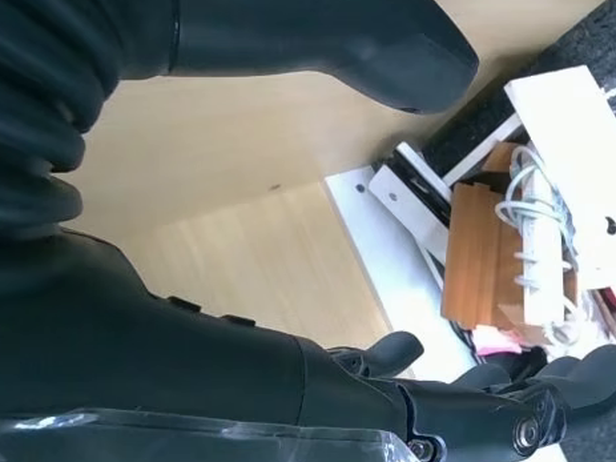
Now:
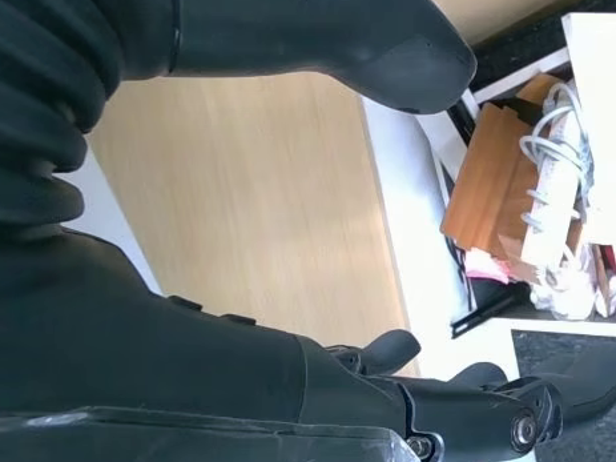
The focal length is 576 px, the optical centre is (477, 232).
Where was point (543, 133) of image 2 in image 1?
[516, 197]
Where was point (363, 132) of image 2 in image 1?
[349, 245]
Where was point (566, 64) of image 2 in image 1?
[519, 128]
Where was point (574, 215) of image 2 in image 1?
[565, 266]
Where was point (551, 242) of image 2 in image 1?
[550, 298]
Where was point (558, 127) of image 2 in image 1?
[528, 187]
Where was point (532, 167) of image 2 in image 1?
[514, 231]
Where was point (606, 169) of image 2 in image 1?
[583, 215]
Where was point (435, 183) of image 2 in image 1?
[427, 272]
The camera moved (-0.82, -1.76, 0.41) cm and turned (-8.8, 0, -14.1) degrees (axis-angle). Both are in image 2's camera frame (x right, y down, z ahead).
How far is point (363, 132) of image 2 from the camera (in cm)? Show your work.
Match in image 1: (349, 245)
Lens distortion: small
Without the rotation = (349, 245) rotated by (8.8, 0, 14.1) degrees = (359, 125)
Disparity in y = 125 - 132 = -7 px, too small to triangulate
Depth ≈ 70.8 cm
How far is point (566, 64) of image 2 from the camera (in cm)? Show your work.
Match in image 1: (519, 128)
Lens distortion: small
Without the rotation = (519, 128) rotated by (8.8, 0, 14.1) degrees = (557, 48)
Disparity in y = 48 - 64 = -16 px
Pixels from centre = 48 - 232 = -184 px
Depth = (focal length × move down - pixels from centre × move ahead) / disparity = (576 × (-1.76) - (-184) × 0.41) / (-16) = (-1013.76 - (-75.44)) / (-16) = -938.32 / (-16) = 58.6 cm
